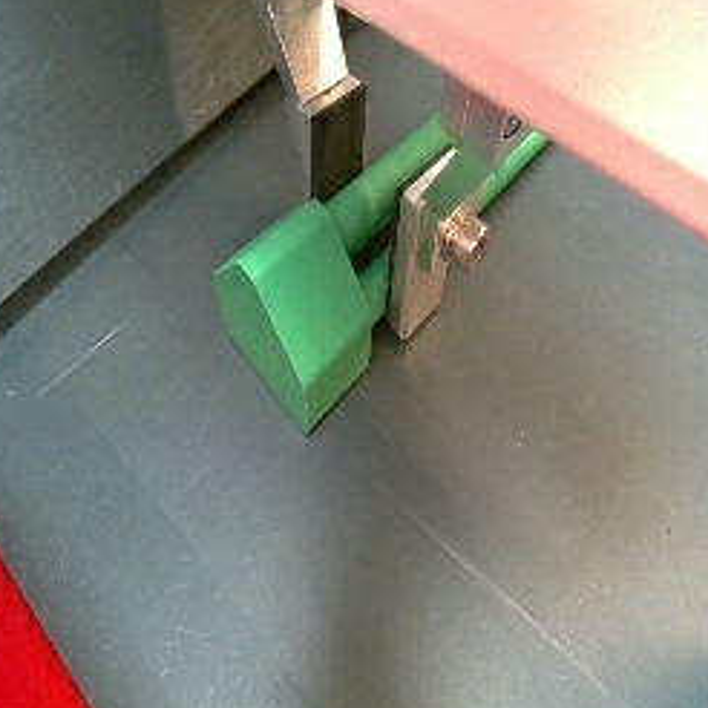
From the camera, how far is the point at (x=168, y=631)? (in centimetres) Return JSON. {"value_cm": 10.7}
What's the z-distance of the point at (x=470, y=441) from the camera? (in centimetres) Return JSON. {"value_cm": 12.9}
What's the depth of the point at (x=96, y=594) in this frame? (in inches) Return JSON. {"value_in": 4.3}
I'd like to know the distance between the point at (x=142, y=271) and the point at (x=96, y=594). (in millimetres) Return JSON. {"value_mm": 80}
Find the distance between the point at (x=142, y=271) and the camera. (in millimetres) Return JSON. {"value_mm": 154}
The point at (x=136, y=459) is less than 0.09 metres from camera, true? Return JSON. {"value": false}
